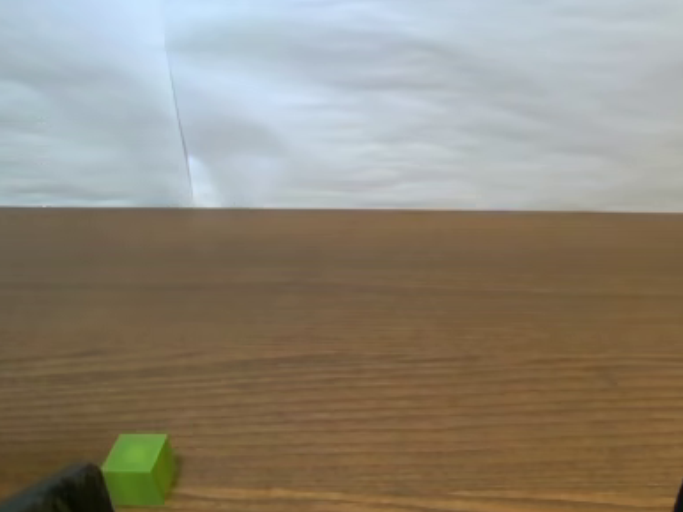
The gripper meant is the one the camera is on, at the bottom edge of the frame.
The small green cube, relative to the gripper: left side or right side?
left

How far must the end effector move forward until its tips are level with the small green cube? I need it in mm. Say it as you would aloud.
one hundred forty-four millimetres

